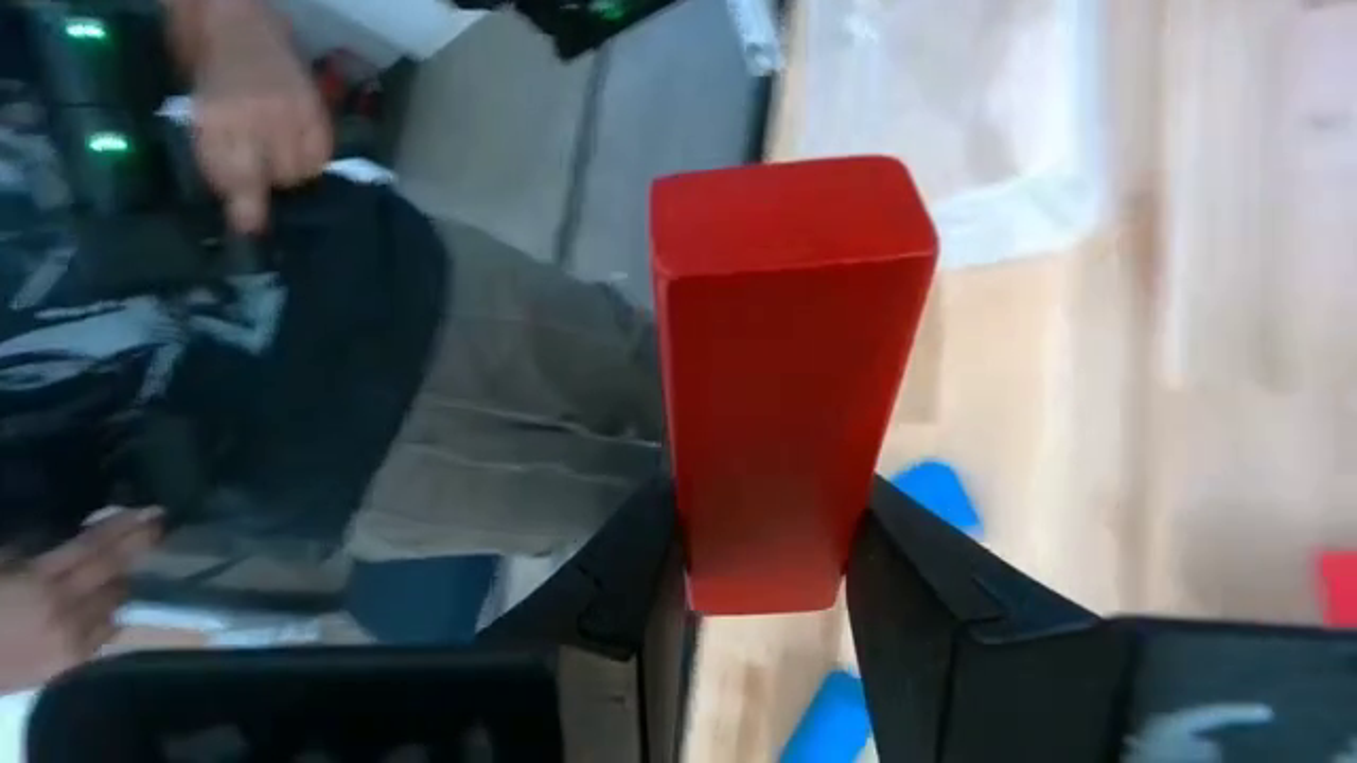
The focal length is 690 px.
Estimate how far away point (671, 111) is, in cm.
193.4
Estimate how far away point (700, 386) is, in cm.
6.9
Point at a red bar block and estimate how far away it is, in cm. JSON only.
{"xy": [794, 242], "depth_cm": 6.0}
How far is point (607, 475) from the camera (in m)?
0.913
